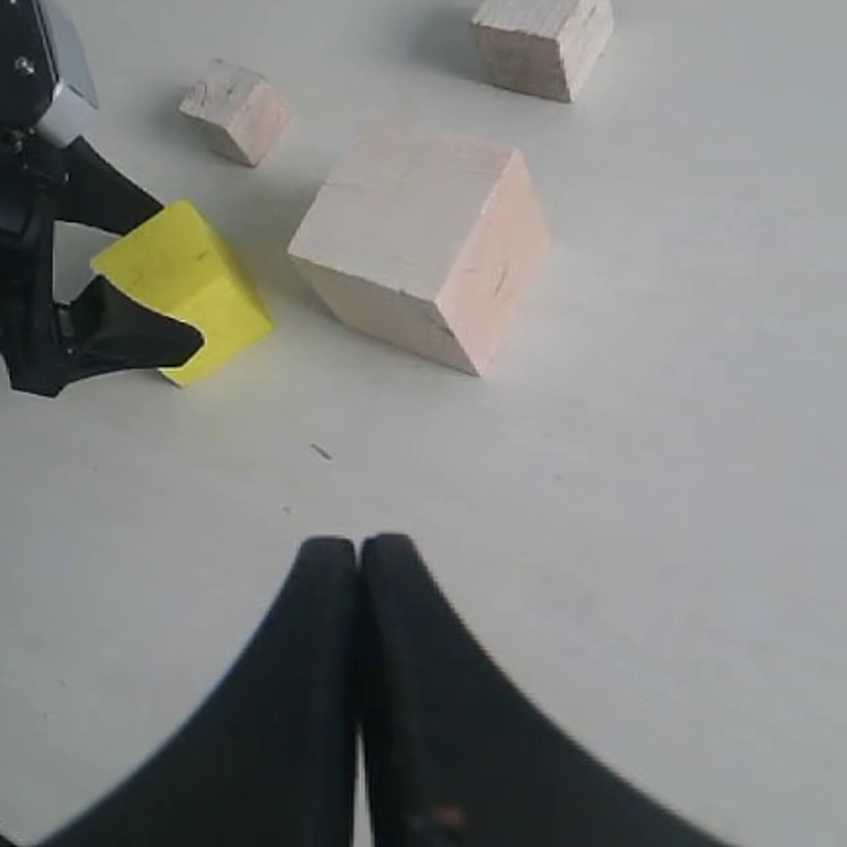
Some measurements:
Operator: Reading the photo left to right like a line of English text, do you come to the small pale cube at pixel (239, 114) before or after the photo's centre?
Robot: Before.
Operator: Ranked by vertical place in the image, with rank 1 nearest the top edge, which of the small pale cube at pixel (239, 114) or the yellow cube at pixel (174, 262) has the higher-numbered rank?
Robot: The yellow cube.
